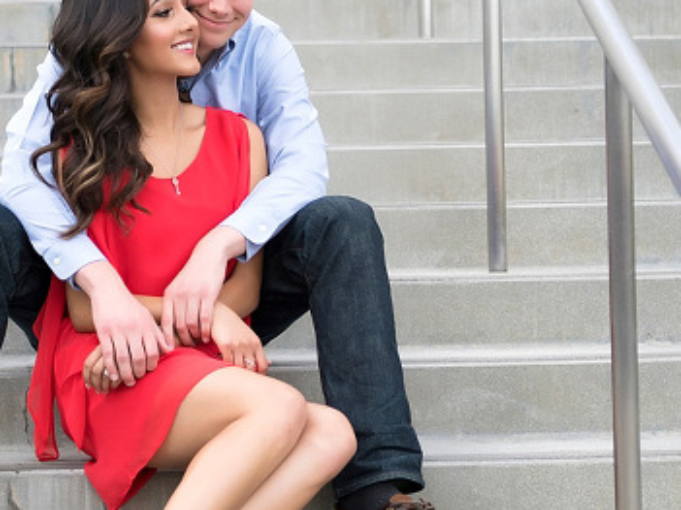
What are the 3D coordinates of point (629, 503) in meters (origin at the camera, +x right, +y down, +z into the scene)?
(0.33, 0.28, 1.65)

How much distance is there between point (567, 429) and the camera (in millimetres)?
2240

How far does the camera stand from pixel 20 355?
7.58ft

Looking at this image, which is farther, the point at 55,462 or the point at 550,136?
the point at 550,136

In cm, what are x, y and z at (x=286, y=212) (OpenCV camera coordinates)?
(-8, -6, 203)

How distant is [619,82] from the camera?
168 cm

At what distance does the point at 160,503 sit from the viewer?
197cm

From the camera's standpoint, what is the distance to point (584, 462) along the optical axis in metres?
2.05

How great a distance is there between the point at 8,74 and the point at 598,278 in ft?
4.69

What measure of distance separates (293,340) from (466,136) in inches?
29.7

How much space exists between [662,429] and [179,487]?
2.77ft

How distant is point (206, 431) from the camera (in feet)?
6.03

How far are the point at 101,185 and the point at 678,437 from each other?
947 millimetres

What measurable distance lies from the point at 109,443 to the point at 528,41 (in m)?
1.65

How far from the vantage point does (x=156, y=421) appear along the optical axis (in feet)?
6.08

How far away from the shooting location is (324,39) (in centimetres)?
341

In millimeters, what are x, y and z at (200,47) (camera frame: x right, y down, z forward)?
(-208, -308, 2148)

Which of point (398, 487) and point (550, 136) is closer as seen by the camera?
point (398, 487)

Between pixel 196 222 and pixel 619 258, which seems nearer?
pixel 619 258

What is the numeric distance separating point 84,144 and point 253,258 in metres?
0.29

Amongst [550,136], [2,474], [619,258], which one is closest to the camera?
[619,258]

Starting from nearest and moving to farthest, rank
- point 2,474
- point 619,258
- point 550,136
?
point 619,258, point 2,474, point 550,136

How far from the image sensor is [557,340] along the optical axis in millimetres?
2438
